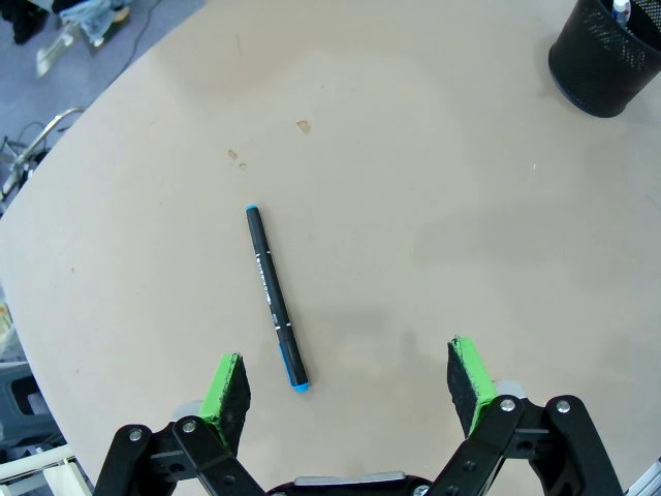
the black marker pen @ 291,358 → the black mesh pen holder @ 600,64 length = 11 inches
